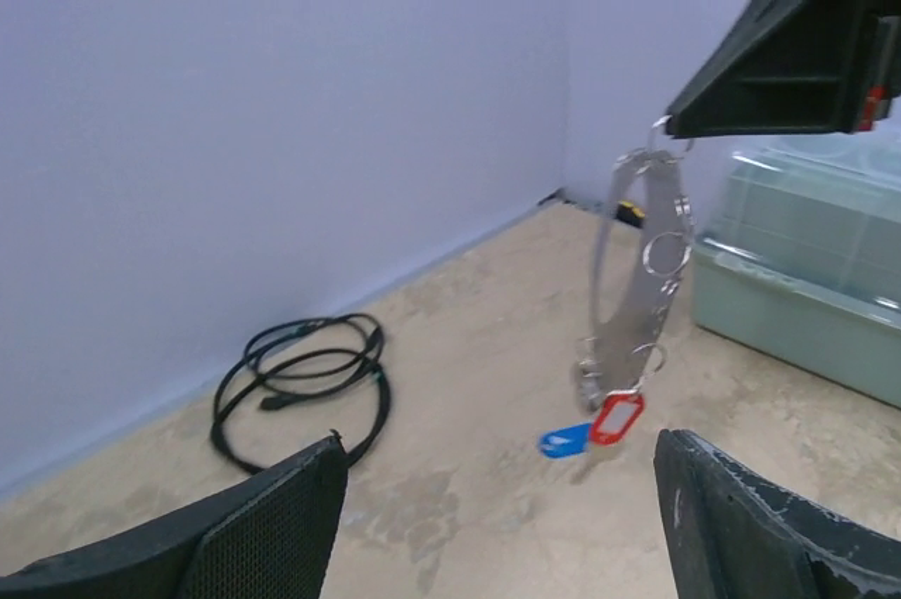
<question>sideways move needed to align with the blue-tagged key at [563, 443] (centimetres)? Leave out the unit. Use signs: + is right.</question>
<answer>2.9</answer>
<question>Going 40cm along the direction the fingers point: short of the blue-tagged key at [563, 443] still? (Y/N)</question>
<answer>N.</answer>
